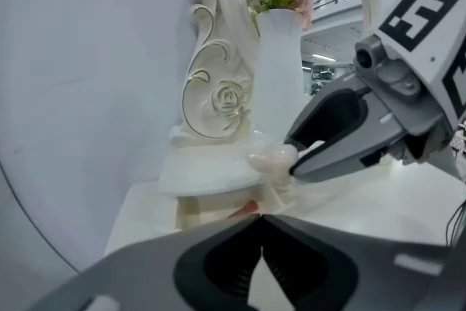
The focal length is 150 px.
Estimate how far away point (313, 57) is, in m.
3.58
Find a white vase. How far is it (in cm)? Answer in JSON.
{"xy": [279, 75], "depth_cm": 20.8}
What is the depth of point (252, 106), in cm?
24.9
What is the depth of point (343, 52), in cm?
315.3
